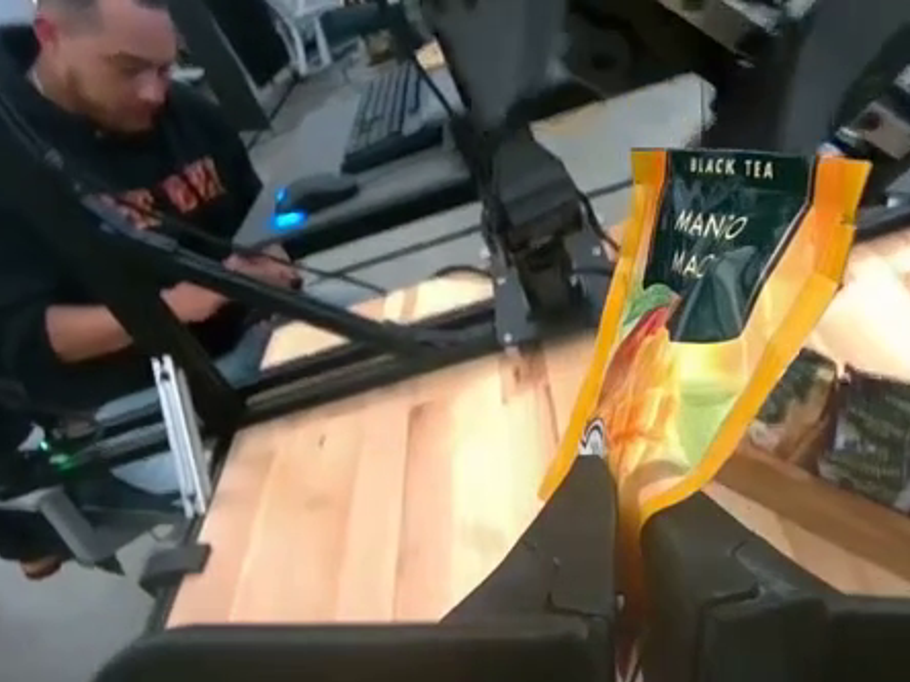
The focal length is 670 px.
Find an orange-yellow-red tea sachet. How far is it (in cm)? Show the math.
Pixel: (738, 238)
Edge pixels: (627, 619), (754, 153)
Apparent span = √((754 - 627)² + (619 - 153)²) = 483 px
True span ≈ 7.2 cm
Distance = focal length × true span / apparent span = 670 × 7.2 / 483 = 10.0 cm
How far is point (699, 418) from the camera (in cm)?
9.7
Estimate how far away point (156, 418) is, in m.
0.73
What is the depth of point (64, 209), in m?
0.53
